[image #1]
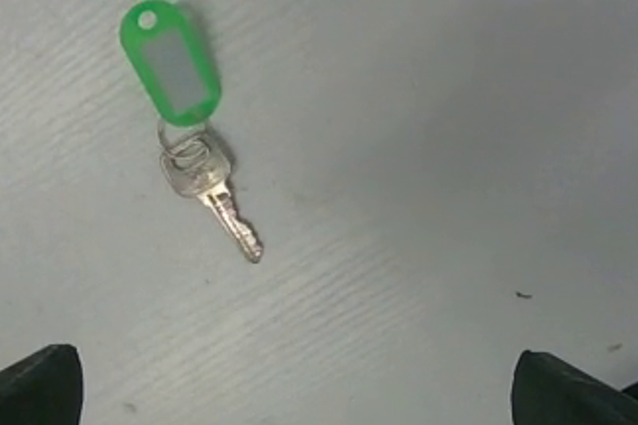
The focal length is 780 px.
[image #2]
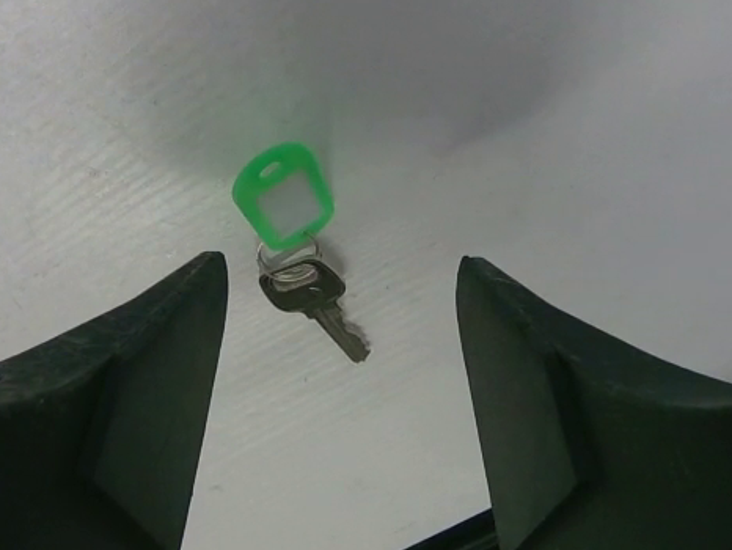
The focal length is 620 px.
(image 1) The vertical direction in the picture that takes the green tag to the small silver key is down.
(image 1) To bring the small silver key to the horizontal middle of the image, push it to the right.
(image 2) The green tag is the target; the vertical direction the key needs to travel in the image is up.
